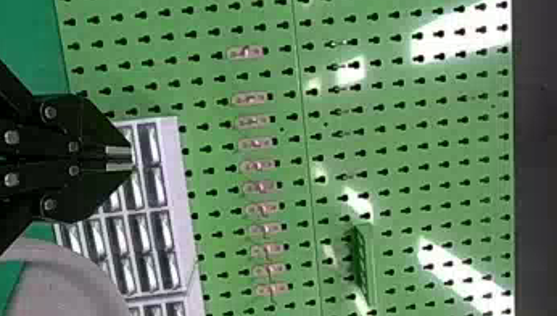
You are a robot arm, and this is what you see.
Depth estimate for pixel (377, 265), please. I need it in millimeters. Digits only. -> 844
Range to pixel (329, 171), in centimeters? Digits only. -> 80.3
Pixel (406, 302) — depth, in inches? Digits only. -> 34.0
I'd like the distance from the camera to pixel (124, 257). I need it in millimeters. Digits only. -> 631
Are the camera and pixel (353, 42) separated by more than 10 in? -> Yes
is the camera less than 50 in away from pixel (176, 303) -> Yes
